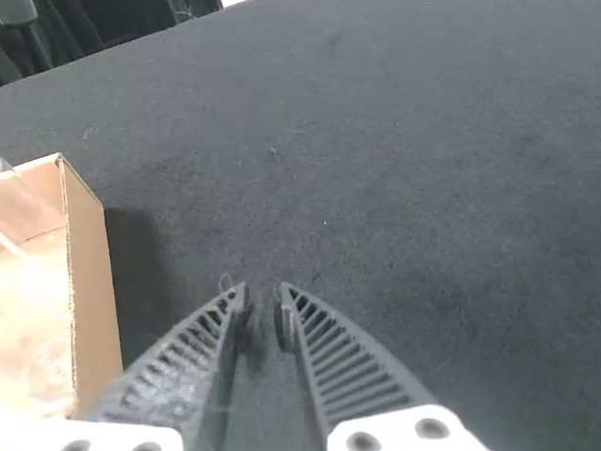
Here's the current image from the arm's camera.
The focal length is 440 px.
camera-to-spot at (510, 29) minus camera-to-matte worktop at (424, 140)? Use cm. ~4 centimeters
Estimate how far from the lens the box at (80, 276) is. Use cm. ~19 centimeters
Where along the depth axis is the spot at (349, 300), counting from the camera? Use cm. ~21 centimeters
